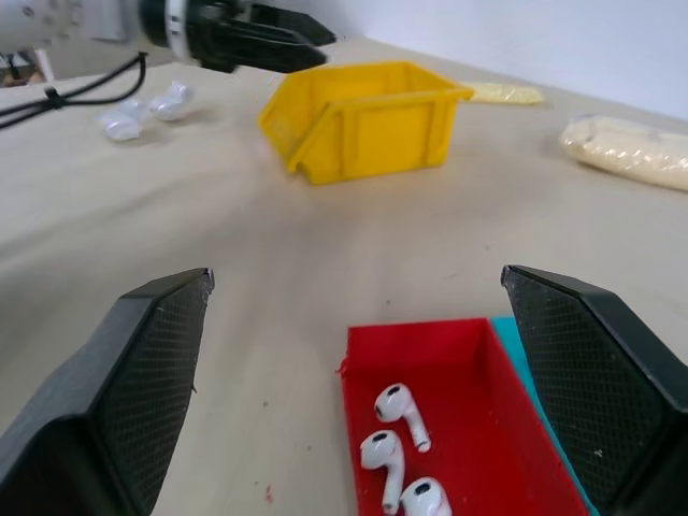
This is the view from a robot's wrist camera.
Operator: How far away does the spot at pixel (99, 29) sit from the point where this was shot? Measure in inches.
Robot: Depth: 11.2in.
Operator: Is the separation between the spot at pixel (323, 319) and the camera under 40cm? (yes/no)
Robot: yes
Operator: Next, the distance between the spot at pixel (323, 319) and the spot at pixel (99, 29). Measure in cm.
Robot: I'd say 24.5cm.
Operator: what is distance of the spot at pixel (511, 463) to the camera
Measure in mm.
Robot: I'd estimate 185mm.
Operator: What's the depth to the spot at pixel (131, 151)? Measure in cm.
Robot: That's 45.0cm.
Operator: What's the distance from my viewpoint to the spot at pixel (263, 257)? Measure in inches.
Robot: Estimated at 12.1in.
